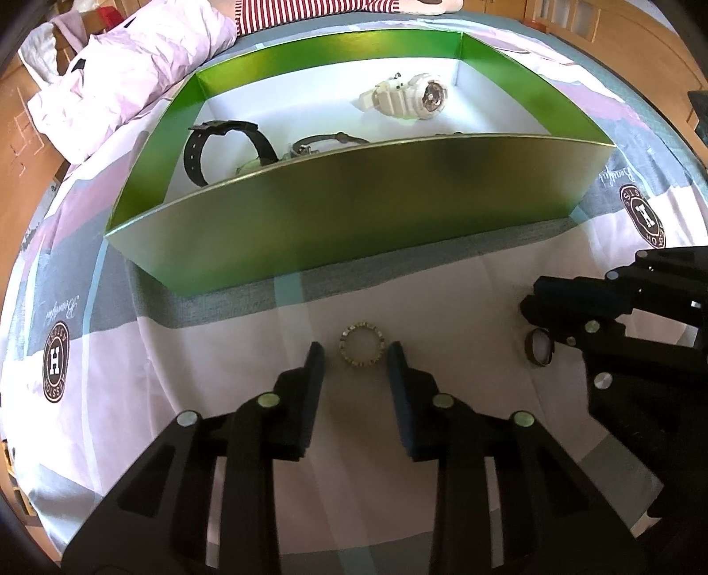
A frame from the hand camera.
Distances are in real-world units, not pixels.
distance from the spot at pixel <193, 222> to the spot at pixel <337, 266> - 78 mm.
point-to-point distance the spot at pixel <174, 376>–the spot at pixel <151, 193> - 104 mm.
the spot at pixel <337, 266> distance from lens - 145 mm.
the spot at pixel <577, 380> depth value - 105 mm.
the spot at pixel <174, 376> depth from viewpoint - 119 mm.
